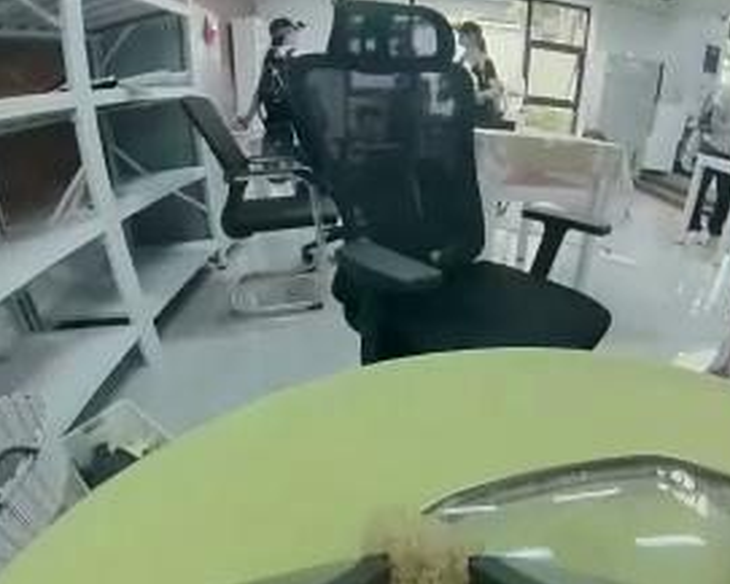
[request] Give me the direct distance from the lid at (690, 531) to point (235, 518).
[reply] Approximately 212 mm.
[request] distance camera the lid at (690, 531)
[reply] Approximately 129 mm.
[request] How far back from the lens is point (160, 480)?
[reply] Approximately 186 mm.
